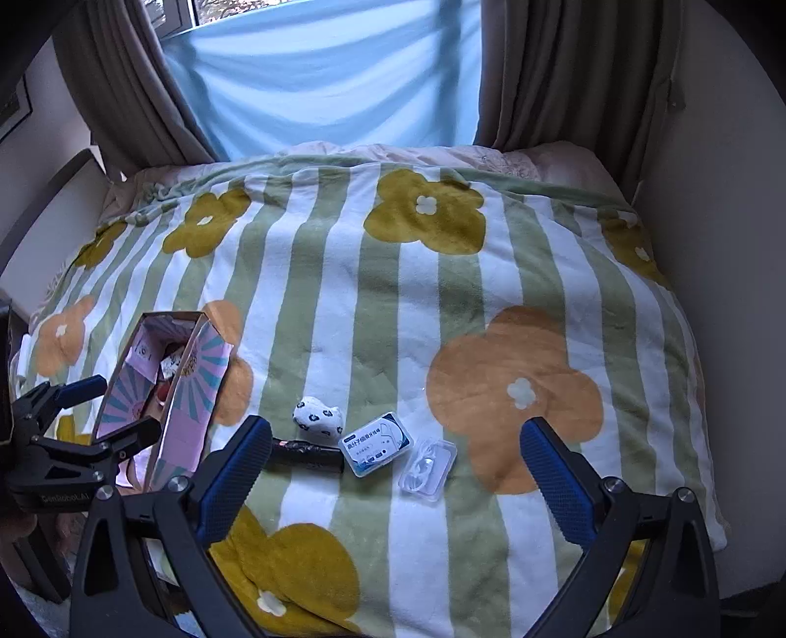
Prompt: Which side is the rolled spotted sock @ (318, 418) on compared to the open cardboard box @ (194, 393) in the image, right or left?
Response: Right.

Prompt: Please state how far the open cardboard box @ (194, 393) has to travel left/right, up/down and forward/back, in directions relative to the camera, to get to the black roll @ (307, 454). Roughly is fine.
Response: Right 0.17 m, down 0.07 m, forward 0.01 m.

